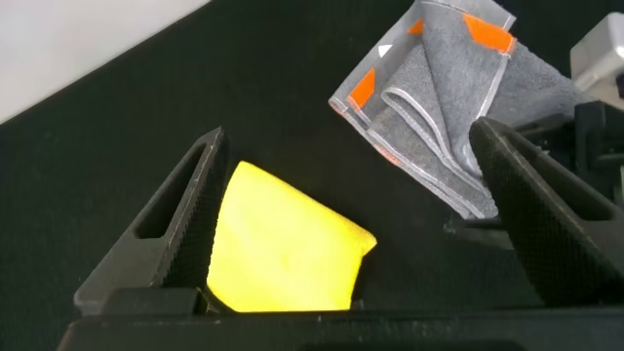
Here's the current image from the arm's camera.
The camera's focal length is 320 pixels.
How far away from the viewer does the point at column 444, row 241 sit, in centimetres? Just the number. 29.8
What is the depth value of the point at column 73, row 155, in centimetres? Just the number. 33.3
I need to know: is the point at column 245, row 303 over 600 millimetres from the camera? no
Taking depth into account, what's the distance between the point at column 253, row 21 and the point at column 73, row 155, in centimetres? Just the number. 25.1
